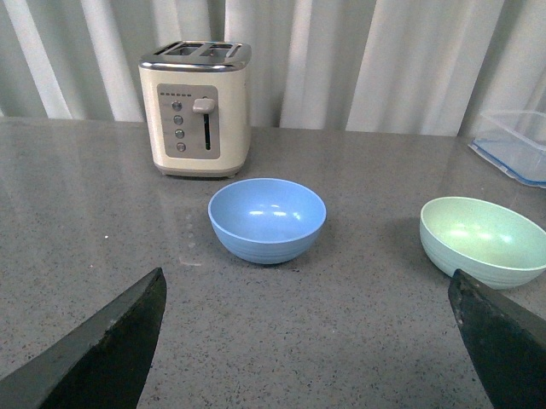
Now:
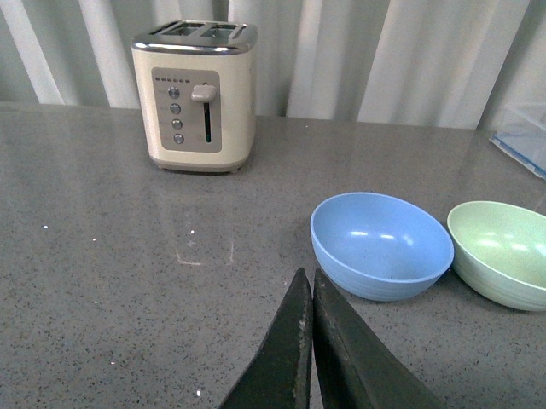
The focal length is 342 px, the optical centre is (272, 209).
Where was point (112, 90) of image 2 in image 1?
[116, 105]
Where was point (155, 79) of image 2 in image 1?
[160, 94]
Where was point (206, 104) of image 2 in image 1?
[205, 115]
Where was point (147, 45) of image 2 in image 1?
[152, 64]
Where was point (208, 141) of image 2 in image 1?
[208, 148]
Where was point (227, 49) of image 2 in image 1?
[224, 67]
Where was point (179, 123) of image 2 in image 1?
[181, 132]
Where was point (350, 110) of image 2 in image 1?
[339, 120]
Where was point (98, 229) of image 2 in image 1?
[109, 228]
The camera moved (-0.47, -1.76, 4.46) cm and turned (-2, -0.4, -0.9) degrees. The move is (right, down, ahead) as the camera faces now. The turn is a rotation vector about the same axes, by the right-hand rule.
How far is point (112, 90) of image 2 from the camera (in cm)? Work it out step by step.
Match in image 1: (116, 105)
Lens distortion: small
Without the rotation = (116, 105) rotated by (2, 0.4, 0.9) degrees = (119, 90)
Shift in x = 119 - 112 = 7 px, too small to triangulate
Depth by eye ≈ 70.2 cm
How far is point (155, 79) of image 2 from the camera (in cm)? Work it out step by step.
Match in image 1: (160, 94)
Lens distortion: small
Without the rotation = (160, 94) rotated by (2, 0.4, 0.9) degrees = (163, 79)
Shift in x = 163 - 155 = 8 px, too small to triangulate
Depth by eye ≈ 40.8 cm
